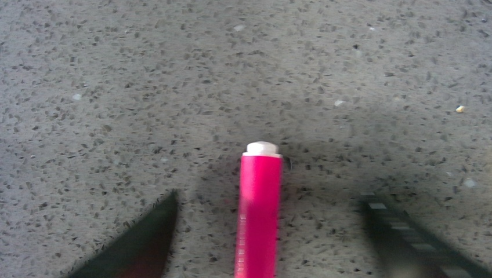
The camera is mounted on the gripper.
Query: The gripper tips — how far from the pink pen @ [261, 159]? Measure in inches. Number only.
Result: 0.7
